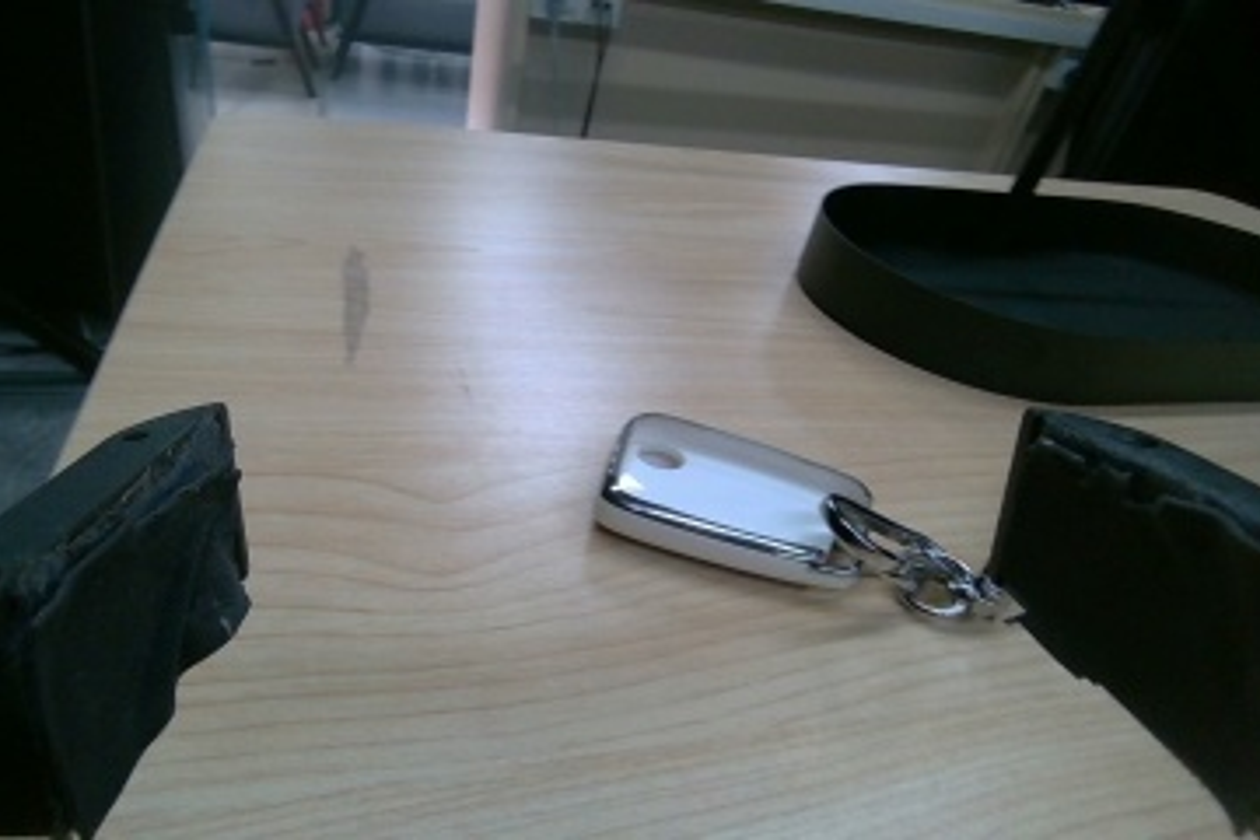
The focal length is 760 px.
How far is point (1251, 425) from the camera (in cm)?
29.6
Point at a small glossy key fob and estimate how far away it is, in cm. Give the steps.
Pixel: (712, 498)
Opposite edges: (611, 465), (832, 532)
Size in the image = √((832 − 611)² + (532 − 465)²) = 231 px
Real size ≈ 5.6 cm
Distance = focal length × real size ÷ size in the image = 760 × 5.6 ÷ 231 = 18.4 cm
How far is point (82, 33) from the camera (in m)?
1.051
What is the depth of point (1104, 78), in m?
0.359
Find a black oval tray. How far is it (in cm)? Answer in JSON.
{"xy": [1051, 299], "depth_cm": 37.3}
